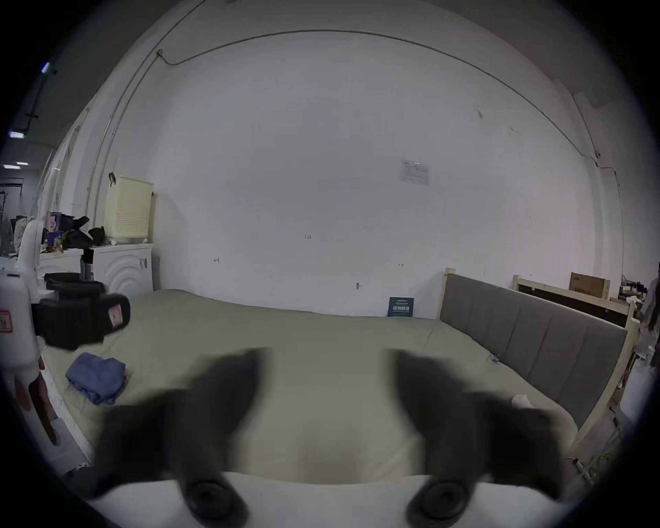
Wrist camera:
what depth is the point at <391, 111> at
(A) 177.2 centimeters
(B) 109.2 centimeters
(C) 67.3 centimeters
(B) 109.2 centimeters
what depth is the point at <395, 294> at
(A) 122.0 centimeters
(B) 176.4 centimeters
(A) 122.0 centimeters
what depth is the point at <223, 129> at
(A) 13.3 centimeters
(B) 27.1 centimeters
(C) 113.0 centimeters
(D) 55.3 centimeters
(C) 113.0 centimeters
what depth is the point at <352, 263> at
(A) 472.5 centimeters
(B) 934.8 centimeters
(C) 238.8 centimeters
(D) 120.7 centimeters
(D) 120.7 centimeters
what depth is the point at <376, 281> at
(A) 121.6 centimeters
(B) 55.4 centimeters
(A) 121.6 centimeters
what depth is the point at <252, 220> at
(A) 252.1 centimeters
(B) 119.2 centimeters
(B) 119.2 centimeters
